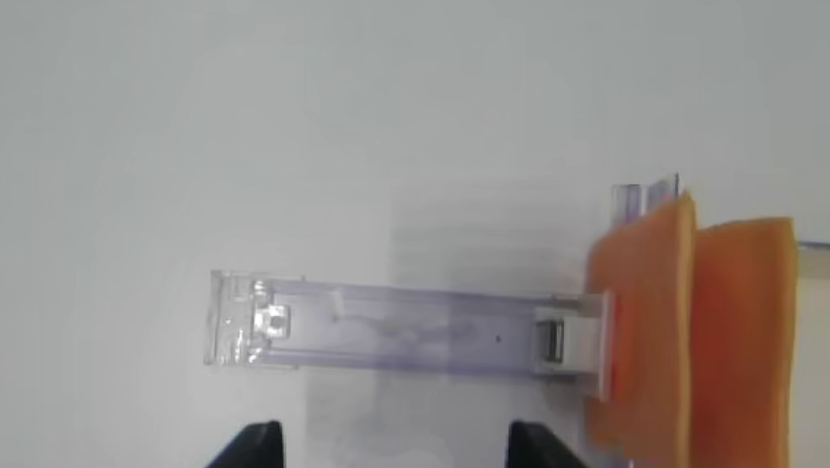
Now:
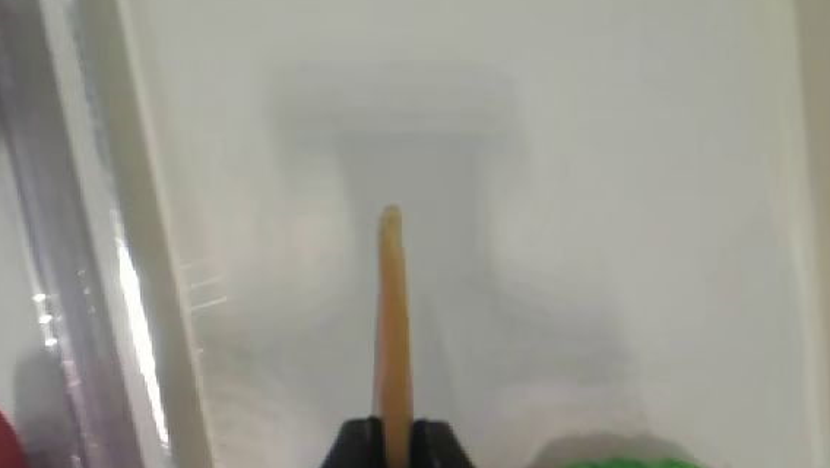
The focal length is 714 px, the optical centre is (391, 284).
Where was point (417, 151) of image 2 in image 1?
out of view
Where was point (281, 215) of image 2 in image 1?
out of view
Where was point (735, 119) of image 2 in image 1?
out of view
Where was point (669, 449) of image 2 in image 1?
out of view
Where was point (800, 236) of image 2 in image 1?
out of view
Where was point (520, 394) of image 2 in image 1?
out of view
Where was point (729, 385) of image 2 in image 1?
out of view
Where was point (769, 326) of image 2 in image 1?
out of view
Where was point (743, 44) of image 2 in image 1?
out of view
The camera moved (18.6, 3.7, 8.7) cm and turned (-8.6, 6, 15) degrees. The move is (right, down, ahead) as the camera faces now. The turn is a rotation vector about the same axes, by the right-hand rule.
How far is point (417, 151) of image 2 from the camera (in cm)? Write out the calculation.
Match in image 1: out of view, so can't triangulate
Depth by eye: about 24.2 cm
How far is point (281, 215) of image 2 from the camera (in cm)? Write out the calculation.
Match in image 1: out of view, so can't triangulate
Depth by eye: about 23.8 cm
